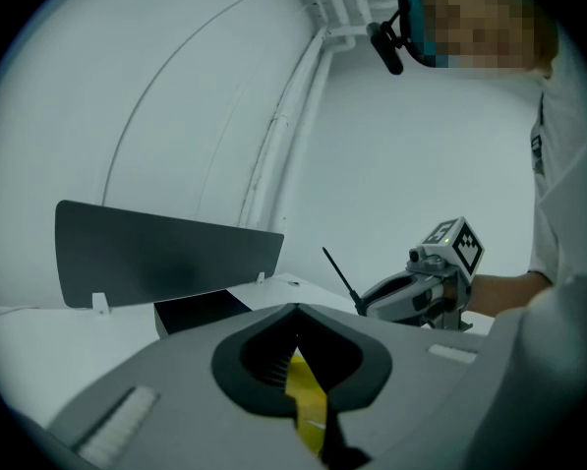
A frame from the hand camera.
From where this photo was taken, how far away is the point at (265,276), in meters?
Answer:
0.75 meters
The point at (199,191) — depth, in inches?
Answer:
19 inches
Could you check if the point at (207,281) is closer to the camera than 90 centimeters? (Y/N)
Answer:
Y
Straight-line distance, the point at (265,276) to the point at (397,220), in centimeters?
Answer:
77 centimeters
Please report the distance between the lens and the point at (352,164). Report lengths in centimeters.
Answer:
82 centimeters
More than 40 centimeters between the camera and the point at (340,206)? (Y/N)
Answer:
Y
